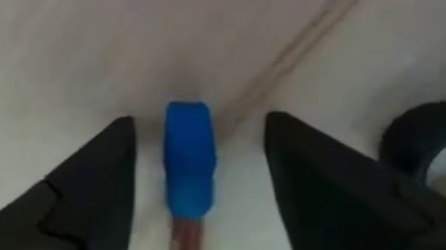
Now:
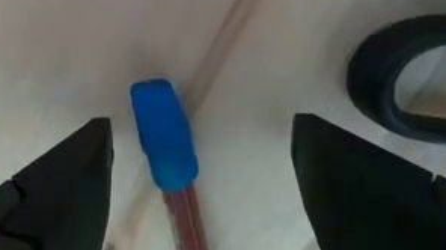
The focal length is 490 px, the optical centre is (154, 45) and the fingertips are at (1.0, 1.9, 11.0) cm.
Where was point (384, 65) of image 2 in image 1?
[423, 142]
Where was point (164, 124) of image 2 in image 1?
[193, 147]
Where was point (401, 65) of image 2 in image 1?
[440, 146]
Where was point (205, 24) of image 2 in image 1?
[252, 57]
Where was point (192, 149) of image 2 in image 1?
[212, 180]
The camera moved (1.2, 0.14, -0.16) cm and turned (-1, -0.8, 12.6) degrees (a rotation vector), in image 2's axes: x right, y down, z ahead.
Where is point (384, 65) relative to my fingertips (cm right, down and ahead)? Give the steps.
Match in image 1: (423, 142)
Lens distortion: small
Corrected for the turn = (423, 142) rotated by (1, 0.8, -12.6) degrees = (445, 72)
Disparity in x = 445 - 384 = 61 px
Pixels from centre = 445 - 154 = 291 px
Depth = (focal length × move right - pixels from centre × move ahead) / disparity = (490 × 1.2 - 291 × (-0.16)) / 61 = (588 - (-46.56)) / 61 = 634.56 / 61 = 10.4 cm
Right of the camera = (x - centre x) × depth / focal length = (384 - 154) × 10.4 / 490 = 4.9 cm
Down from the camera = (y - centre y) × depth / focal length = (65 - 45) × 10.4 / 490 = 0.4 cm
Offset = (right, down, depth) - fingertips = (4.9, 0.4, 10.4) - (1.0, 1.9, 11.0) = (3.9, -1.5, -0.6) cm
Between the fingers? maybe
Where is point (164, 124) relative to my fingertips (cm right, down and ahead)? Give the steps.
Match in image 1: (193, 147)
Lens distortion: small
Corrected for the turn = (193, 147) rotated by (1, 0.8, -12.6) degrees = (220, 127)
Disparity in x = 220 - 164 = 56 px
Pixels from centre = 220 - 154 = 66 px
Depth = (focal length × move right - pixels from centre × move ahead) / disparity = (490 × 1.2 - 66 × (-0.16)) / 56 = (588 - (-10.56)) / 56 = 598.56 / 56 = 10.7 cm
Right of the camera = (x - centre x) × depth / focal length = (164 - 154) × 10.7 / 490 = 0.2 cm
Down from the camera = (y - centre y) × depth / focal length = (124 - 45) × 10.7 / 490 = 1.7 cm
Offset = (right, down, depth) - fingertips = (0.2, 1.7, 10.7) - (1.0, 1.9, 11.0) = (-0.8, -0.2, -0.3) cm
Between the fingers? yes
